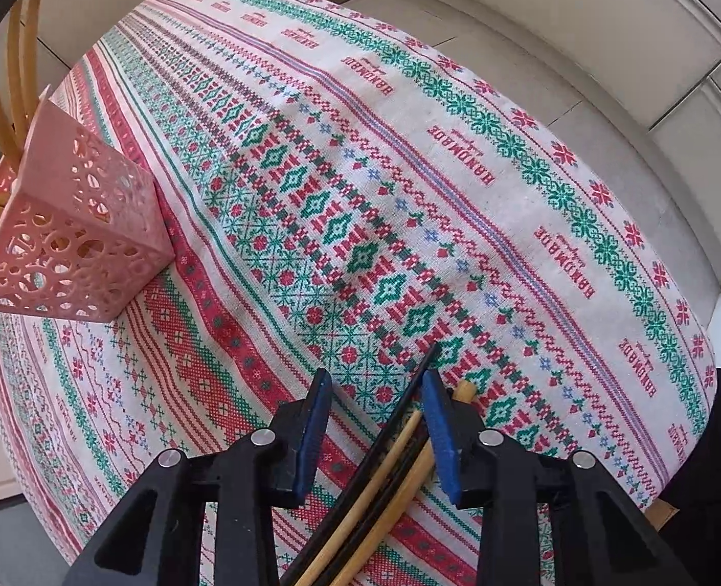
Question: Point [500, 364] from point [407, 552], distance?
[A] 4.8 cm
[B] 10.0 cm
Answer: B

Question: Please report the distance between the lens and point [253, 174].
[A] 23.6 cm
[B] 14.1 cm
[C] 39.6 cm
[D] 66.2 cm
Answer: B

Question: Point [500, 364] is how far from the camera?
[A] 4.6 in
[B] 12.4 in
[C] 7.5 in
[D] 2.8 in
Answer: A

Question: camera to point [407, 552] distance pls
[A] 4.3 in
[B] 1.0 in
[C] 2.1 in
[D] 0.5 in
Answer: A

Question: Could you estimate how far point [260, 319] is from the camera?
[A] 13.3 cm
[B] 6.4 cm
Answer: A

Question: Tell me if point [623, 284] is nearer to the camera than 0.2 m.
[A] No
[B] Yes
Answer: B

